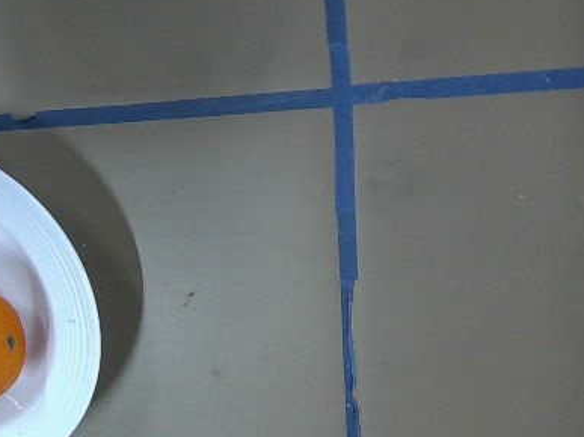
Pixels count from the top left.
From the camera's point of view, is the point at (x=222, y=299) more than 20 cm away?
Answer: yes
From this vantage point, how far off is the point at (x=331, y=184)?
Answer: 38.2 cm
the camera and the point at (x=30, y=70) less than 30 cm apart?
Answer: no
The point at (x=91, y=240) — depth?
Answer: 40.9 cm
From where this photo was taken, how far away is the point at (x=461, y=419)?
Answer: 41.0 cm
